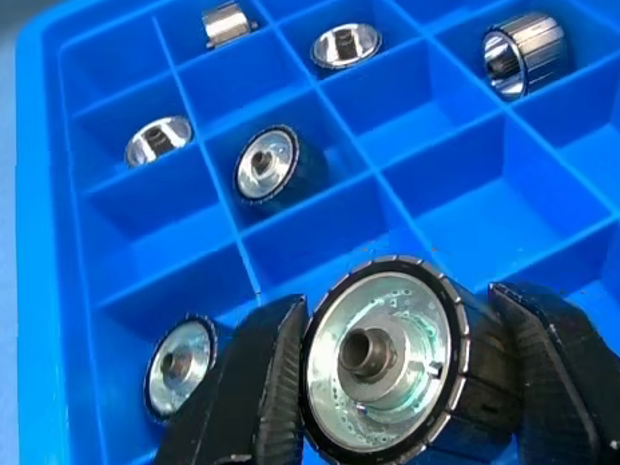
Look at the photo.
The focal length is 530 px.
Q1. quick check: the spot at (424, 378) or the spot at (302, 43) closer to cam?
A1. The spot at (424, 378)

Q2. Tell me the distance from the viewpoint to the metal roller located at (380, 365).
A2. 3.5 inches

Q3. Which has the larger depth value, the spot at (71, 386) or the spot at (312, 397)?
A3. The spot at (71, 386)

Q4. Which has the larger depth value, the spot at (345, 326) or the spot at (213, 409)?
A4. The spot at (345, 326)

